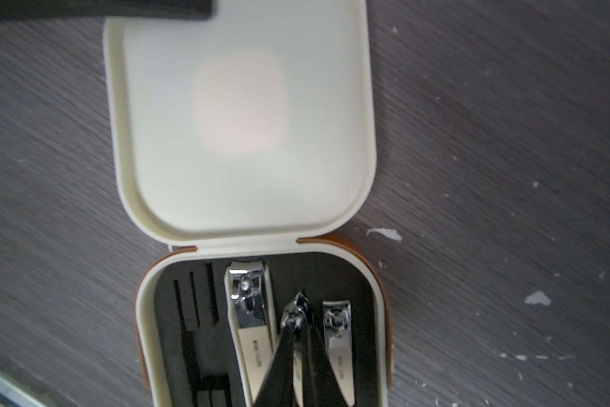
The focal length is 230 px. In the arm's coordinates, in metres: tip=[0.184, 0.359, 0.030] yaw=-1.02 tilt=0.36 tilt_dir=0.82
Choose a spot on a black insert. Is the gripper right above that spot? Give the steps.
Black insert: pixel (187, 334)
Going straight down, the gripper lands at: (309, 334)
Error right in the image ≈ -0.055 m
Error up in the image ≈ -0.005 m
Image right, in the arm's axes = (cos(yaw), sin(yaw)) = (cos(-1.02), sin(-1.02)) = (0.523, -0.852)
Image up, in the arm's axes = (-sin(yaw), cos(yaw)) = (0.852, 0.523)
Move = error right × image right + error up × image up = -0.055 × (0.523, -0.852) + (-0.005) × (0.852, 0.523) = (-0.033, 0.044) m
New position = tip + move = (0.184, 0.359) + (-0.033, 0.044) = (0.151, 0.403) m
Length of the move = √((-0.033)² + 0.044²) = 0.055 m
Lined up (within 0.02 m)? 0.055 ≥ 0.02, so no
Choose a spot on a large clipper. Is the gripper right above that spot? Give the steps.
Large clipper: pixel (249, 309)
Going straight down, the gripper lands at: (309, 334)
Error right in the image ≈ -0.024 m
Error up in the image ≈ 0.011 m
Image right, in the arm's axes = (cos(yaw), sin(yaw)) = (cos(-1.02), sin(-1.02)) = (0.523, -0.852)
Image up, in the arm's axes = (-sin(yaw), cos(yaw)) = (0.852, 0.523)
Move = error right × image right + error up × image up = -0.024 × (0.523, -0.852) + 0.011 × (0.852, 0.523) = (-0.003, 0.026) m
New position = tip + move = (0.184, 0.359) + (-0.003, 0.026) = (0.181, 0.385) m
Length of the move = √((-0.003)² + 0.026²) = 0.026 m
Lined up (within 0.02 m)? 0.026 ≥ 0.02, so no
